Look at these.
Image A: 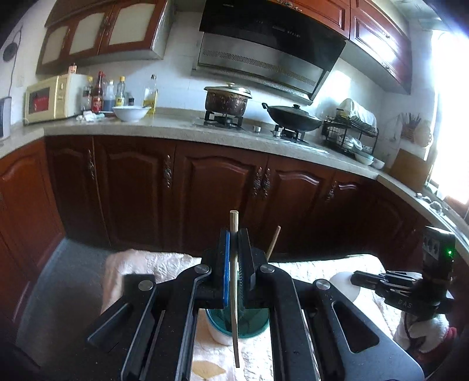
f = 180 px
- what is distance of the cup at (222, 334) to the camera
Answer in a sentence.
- In this image, the depth of the cup at (222, 334) is roughly 8.3 in.
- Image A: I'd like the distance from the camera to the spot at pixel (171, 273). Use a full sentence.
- The distance from the camera to the spot at pixel (171, 273) comes out to 13.9 in.
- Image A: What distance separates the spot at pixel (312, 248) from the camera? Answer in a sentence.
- Seen from the camera, the spot at pixel (312, 248) lies at a depth of 42.6 in.
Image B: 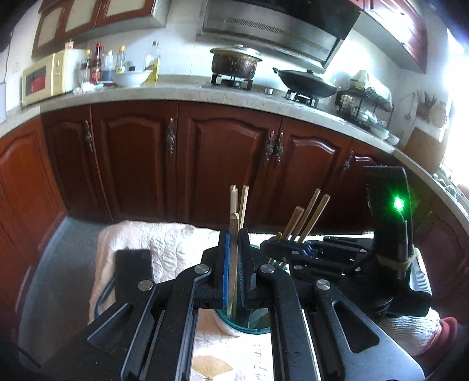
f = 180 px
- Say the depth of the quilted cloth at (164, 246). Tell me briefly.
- The quilted cloth at (164, 246) sits 12.1 in from the camera.
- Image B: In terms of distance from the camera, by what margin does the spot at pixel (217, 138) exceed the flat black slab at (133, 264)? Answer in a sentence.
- Behind the flat black slab at (133, 264), at a greater camera distance, sits the spot at pixel (217, 138), by 15.7 in.
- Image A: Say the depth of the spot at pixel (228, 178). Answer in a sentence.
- The spot at pixel (228, 178) appears at a camera distance of 30.6 in.
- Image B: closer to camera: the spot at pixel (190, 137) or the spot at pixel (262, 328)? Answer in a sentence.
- Of the spot at pixel (262, 328) and the spot at pixel (190, 137), the one nearer the lens is the spot at pixel (262, 328).
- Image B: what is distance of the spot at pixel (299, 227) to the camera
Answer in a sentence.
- The z-distance from the camera to the spot at pixel (299, 227) is 8.1 in.
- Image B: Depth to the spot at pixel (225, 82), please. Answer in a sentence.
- The spot at pixel (225, 82) is at a depth of 30.1 in.
